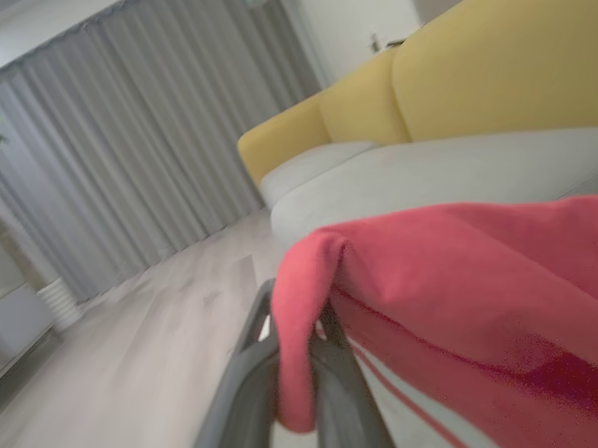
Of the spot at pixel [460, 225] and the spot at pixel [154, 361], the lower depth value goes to the spot at pixel [460, 225].
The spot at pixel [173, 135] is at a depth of 347 centimeters.
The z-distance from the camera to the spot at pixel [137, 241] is 355 centimeters.
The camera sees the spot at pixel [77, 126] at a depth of 331 centimeters.
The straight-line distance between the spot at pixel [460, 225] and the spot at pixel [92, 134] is 379 centimeters.
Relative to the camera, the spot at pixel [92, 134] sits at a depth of 334 centimeters.
